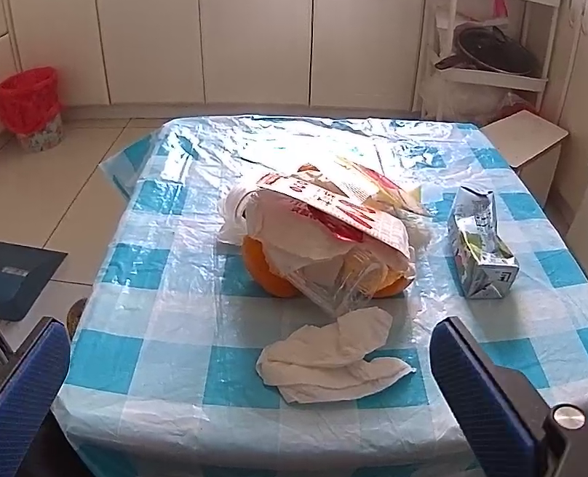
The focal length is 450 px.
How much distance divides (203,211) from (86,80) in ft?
4.191

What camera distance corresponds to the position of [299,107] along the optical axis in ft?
5.009

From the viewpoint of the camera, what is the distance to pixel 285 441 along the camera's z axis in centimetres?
28.7

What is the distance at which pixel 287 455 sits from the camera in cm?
28.3

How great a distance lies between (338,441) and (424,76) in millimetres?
1348

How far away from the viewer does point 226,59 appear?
4.628 feet

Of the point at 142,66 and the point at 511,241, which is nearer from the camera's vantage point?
the point at 511,241

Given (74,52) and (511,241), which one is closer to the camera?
(511,241)

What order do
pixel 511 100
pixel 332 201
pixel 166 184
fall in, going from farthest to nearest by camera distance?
pixel 511 100 > pixel 166 184 > pixel 332 201

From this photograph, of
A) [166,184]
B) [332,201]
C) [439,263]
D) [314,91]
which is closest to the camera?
[332,201]

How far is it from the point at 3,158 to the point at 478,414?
168.5 cm

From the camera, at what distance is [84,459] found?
279mm

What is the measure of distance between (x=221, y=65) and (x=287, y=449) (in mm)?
1377

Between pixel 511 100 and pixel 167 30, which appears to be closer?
pixel 511 100

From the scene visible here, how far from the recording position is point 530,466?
2.58 inches

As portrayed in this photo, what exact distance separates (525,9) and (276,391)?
1.470 m

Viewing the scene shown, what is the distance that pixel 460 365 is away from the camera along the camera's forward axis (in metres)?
0.097

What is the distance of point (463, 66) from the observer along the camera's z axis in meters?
1.171

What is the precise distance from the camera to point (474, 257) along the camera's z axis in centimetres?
38.5

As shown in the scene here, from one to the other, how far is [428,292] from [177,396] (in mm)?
239

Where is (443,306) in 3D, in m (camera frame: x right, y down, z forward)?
(0.137, 0.063, 0.391)

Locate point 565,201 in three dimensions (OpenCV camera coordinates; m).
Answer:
(0.793, -0.089, 1.129)

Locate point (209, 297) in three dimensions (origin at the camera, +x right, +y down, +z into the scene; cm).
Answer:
(-7.3, 5.3, 38.9)
